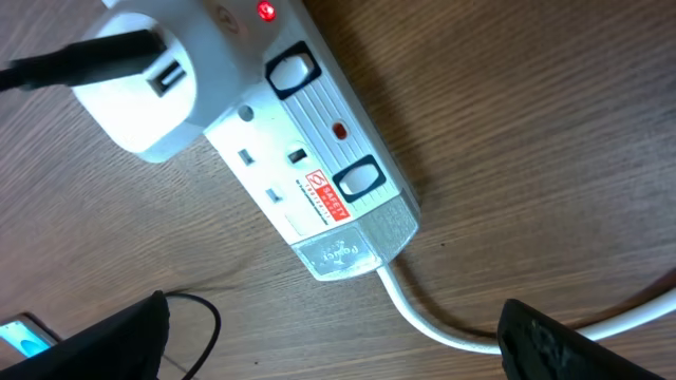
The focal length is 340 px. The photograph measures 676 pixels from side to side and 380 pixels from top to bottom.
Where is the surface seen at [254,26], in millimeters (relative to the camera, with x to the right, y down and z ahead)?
(-30, -60, 127)

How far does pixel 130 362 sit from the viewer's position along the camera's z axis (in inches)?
3.12

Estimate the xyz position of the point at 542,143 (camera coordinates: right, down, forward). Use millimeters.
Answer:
(92, -20, 150)

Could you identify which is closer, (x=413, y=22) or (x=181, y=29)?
(x=181, y=29)

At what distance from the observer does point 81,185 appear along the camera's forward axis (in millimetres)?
232

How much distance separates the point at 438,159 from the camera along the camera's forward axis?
0.542ft

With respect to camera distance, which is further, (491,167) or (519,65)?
(491,167)

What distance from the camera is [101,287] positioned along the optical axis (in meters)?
0.289

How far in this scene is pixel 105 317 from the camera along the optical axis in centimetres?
31.2

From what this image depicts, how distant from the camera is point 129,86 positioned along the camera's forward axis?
11.8 cm

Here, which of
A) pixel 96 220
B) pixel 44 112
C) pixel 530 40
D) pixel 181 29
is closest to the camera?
pixel 181 29

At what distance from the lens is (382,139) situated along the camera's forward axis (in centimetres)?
16.7

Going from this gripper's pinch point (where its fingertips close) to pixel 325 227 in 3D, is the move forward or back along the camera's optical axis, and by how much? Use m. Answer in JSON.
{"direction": "forward", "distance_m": 0.073}

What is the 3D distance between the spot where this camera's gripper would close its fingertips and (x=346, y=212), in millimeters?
70

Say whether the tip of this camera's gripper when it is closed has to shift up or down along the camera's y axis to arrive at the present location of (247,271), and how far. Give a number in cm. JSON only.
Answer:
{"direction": "down", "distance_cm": 2.2}

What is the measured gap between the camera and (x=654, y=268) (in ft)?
0.544

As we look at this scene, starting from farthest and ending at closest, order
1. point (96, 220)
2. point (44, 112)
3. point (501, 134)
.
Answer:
point (96, 220) → point (44, 112) → point (501, 134)

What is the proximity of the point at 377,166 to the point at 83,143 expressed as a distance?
0.187 meters

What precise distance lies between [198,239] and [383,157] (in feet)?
0.477

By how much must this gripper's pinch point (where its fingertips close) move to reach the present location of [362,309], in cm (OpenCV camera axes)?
(1.9, 4.6, 13.3)

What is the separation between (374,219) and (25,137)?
0.234 metres

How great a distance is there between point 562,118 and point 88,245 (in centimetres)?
32.1

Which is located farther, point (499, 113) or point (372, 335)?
point (372, 335)

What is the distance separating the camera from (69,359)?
61 mm

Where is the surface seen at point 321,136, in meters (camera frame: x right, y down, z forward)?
(-0.006, -0.022, 0.148)

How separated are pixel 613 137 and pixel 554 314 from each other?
106 millimetres

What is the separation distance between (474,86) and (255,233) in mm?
149
